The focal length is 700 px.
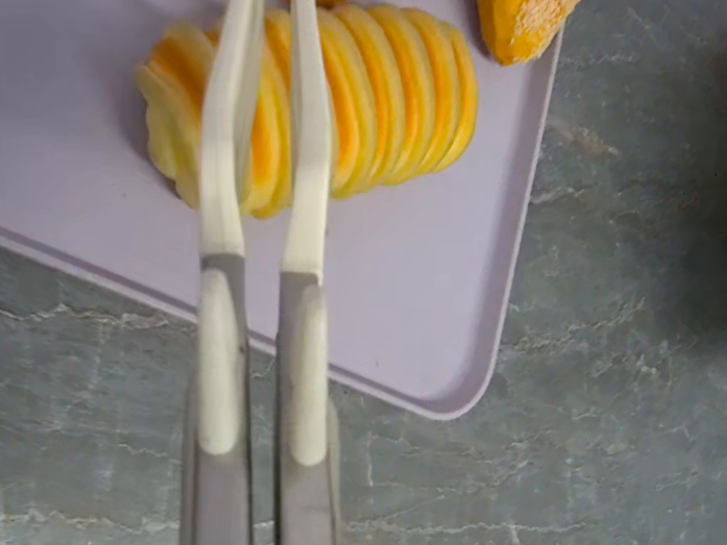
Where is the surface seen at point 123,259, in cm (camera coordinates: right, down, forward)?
(-8.7, -0.4, 24.8)

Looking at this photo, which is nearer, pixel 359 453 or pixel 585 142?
pixel 359 453

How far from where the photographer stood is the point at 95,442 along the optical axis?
23.5cm

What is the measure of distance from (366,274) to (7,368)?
0.514 ft

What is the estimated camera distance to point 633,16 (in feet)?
1.538

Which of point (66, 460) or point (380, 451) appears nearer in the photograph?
point (66, 460)

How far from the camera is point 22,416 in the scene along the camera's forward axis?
22.1 cm

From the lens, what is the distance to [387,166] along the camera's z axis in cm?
28.6

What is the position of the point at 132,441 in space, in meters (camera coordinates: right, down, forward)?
(-0.085, 0.058, 0.244)

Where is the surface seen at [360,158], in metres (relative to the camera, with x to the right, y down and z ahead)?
(-0.003, -0.037, 0.273)

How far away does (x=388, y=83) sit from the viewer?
278mm

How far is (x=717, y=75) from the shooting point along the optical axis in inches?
20.62

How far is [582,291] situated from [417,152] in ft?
0.548

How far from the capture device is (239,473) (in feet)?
0.278

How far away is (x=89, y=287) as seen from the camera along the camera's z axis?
24.1 cm

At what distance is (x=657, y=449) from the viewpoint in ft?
1.479

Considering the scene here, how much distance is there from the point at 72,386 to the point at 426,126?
6.39 inches

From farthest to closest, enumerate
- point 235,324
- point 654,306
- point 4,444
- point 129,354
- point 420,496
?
1. point 654,306
2. point 420,496
3. point 129,354
4. point 4,444
5. point 235,324

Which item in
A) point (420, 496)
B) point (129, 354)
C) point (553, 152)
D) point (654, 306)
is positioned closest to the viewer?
point (129, 354)

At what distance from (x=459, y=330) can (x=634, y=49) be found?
8.41 inches

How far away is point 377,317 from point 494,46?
0.132m

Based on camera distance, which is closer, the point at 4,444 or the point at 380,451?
the point at 4,444

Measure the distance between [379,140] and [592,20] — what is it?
21.7cm
